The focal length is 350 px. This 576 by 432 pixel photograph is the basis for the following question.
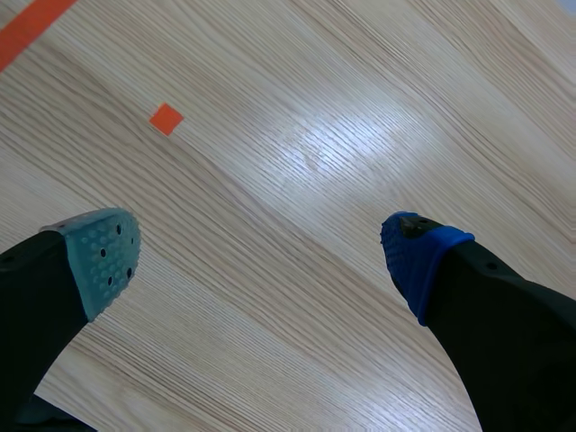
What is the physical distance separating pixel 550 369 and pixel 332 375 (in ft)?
0.847

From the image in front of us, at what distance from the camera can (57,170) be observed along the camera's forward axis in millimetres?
256

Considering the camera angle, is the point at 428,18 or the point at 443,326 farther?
the point at 428,18

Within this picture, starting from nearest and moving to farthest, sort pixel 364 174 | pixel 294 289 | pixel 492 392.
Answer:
pixel 492 392
pixel 294 289
pixel 364 174

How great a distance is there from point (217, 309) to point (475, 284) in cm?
22.8

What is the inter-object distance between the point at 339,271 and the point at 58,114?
0.253m

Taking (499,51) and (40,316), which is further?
(499,51)

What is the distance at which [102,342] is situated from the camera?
0.253 metres

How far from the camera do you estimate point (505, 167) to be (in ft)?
1.201

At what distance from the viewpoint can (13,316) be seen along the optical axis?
7.3cm

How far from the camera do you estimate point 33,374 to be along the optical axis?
7.9cm

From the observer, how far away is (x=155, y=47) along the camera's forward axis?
0.930ft

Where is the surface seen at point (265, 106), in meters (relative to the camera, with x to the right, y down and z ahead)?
(-0.024, -0.092, 0.303)

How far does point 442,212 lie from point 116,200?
288mm

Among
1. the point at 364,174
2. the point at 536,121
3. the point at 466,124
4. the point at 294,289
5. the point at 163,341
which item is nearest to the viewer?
the point at 163,341

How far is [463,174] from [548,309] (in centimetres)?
32.0

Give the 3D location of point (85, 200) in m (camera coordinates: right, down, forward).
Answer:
(-0.154, -0.010, 0.259)

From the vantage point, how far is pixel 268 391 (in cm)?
28.0

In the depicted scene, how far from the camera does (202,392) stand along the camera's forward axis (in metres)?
0.267

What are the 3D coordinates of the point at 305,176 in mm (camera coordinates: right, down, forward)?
(11, -32, 307)

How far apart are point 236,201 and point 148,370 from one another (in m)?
0.144

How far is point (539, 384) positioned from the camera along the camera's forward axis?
0.208 feet

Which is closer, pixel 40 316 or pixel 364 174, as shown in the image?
pixel 40 316
